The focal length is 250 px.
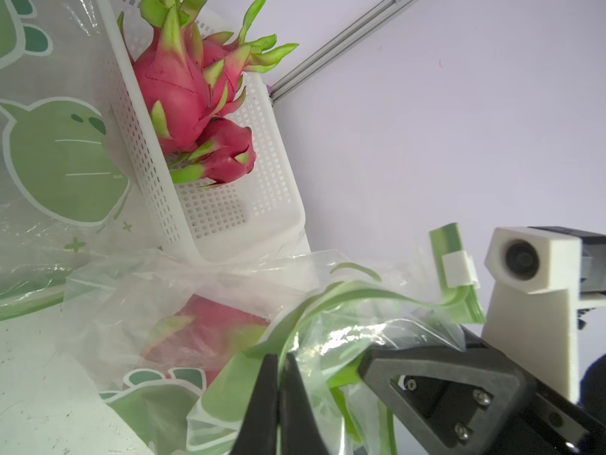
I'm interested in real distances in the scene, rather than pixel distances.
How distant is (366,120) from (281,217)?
350 millimetres

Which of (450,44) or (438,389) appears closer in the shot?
(438,389)

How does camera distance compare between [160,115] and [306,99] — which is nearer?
[160,115]

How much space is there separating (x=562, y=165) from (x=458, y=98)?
21.2 cm

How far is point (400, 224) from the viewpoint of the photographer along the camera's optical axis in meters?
0.64

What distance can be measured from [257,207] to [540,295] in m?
0.41

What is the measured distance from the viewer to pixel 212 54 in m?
0.36

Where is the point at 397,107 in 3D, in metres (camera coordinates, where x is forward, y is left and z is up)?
(0.613, -0.216, 0.262)

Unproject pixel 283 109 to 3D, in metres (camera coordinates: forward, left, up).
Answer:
(0.757, 0.061, 0.331)

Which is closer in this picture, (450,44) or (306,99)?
(450,44)

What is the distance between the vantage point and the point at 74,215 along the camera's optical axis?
0.644 feet

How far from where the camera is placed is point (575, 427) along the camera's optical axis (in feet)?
0.45

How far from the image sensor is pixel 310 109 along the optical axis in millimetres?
717

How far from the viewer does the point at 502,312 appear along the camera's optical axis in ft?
0.60

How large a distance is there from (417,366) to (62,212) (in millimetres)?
269

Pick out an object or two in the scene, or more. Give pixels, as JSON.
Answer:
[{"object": "bag", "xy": [144, 284]}]

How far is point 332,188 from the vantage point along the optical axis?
2.329 feet

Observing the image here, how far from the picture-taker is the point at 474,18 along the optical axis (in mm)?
530
